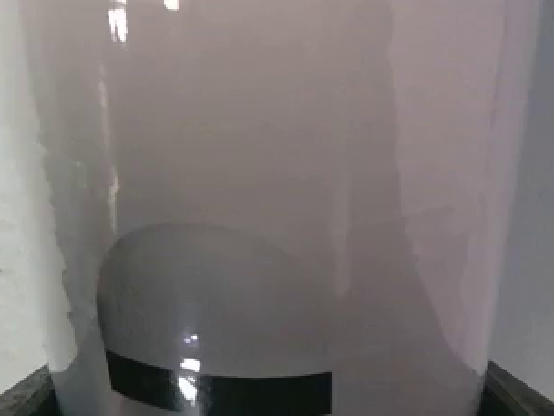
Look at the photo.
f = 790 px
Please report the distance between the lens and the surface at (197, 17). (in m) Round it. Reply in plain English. Seen from the camera, the surface at (197, 17) lies at a depth of 0.08 m.
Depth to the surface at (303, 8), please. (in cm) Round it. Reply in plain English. The estimated depth of the surface at (303, 8) from the camera is 8 cm.
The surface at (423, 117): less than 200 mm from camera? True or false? True
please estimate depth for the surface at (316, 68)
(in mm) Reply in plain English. The camera is separated from the surface at (316, 68) by 80 mm.
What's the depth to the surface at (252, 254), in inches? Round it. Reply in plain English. From the viewpoint of this photo, the surface at (252, 254) is 3 in away.
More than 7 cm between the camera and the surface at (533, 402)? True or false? True
